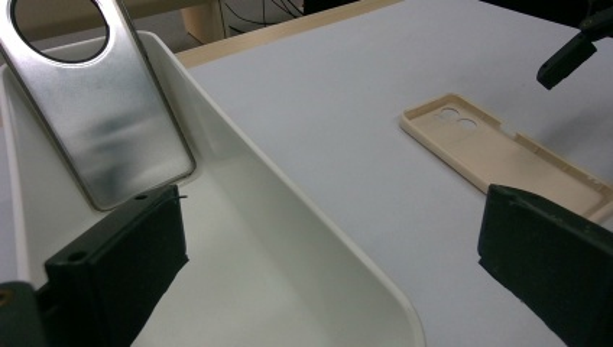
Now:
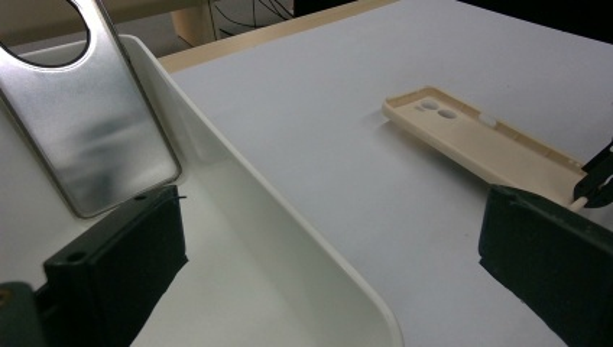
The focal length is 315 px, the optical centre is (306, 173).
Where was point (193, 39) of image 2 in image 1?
[202, 36]
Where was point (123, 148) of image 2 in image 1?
[138, 142]
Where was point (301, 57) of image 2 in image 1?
[312, 54]
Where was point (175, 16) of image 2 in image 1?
[185, 13]
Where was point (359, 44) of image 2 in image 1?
[370, 42]
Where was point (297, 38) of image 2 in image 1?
[308, 35]
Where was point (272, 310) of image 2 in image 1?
[284, 303]
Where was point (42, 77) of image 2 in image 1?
[63, 72]
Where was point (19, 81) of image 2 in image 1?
[41, 76]
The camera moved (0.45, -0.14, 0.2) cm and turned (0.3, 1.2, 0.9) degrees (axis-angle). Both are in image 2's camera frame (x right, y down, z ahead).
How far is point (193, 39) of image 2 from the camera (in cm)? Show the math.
In image 1: (202, 36)
Lens distortion: small
With the camera's turn undone = (202, 36) rotated by (-0.3, -1.2, -0.9) degrees = (193, 39)
Disparity in x = 193 − 193 = 0 px, too small to triangulate
Estimated depth ≈ 187.1 cm
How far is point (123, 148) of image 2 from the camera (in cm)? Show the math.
In image 1: (138, 142)
Lens distortion: small
With the camera's turn undone = (138, 142) rotated by (-0.3, -1.2, -0.9) degrees = (129, 146)
Disparity in x = 129 − 123 = 6 px, too small to triangulate
Estimated depth ≈ 23.2 cm
